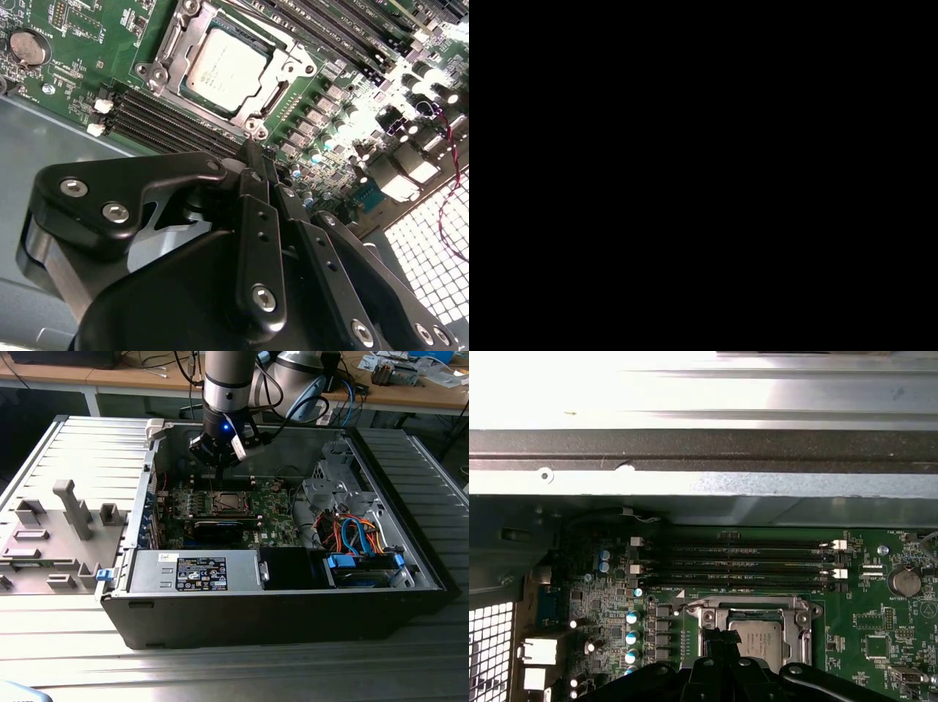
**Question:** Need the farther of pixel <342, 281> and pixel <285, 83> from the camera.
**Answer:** Pixel <285, 83>, by depth.

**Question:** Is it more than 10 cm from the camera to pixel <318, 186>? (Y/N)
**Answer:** Y

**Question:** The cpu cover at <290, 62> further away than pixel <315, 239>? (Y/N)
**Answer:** Y

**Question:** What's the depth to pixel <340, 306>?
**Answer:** 6.9 cm or so.

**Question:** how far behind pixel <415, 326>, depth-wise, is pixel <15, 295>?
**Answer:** Something like 20.4 cm.

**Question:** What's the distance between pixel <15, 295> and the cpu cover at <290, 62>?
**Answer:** 33.0 cm

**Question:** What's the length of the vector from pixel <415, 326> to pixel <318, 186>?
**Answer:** Straight line: 17.3 cm.

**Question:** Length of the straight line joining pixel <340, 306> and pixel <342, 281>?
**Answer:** Just about 1.1 cm.

